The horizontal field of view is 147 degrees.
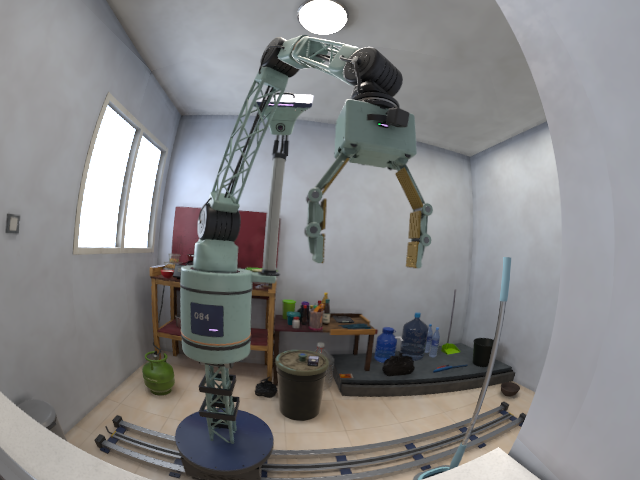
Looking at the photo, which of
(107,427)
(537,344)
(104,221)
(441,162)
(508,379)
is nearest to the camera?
(107,427)

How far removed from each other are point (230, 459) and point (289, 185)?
7.268ft

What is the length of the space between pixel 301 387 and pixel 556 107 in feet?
5.606

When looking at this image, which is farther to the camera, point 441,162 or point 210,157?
point 441,162

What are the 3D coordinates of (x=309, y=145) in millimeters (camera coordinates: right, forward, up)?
(-107, 2425, 964)

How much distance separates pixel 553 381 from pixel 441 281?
268.6cm

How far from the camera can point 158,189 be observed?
203.7cm

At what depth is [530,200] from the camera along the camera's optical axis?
71.43 inches

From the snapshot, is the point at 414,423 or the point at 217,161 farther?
the point at 217,161

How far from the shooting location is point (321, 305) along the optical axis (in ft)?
6.736

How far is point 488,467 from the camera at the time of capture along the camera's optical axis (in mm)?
183

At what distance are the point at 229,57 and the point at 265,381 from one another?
8.155 ft

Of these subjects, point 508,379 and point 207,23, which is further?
point 508,379

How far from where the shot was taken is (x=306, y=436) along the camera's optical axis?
1246 mm

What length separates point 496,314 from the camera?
2156 mm

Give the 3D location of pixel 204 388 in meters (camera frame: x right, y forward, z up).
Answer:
(-0.476, 0.827, -0.612)

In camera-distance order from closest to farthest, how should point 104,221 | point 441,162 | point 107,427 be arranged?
point 107,427 < point 104,221 < point 441,162

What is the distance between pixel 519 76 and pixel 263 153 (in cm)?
239.2

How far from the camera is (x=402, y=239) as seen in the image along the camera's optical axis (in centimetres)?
254.7

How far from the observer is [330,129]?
2466mm

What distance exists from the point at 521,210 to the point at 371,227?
1.621 metres

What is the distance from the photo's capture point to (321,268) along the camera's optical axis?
240.4 centimetres

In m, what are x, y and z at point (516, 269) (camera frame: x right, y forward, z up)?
(1.983, 1.966, -0.298)
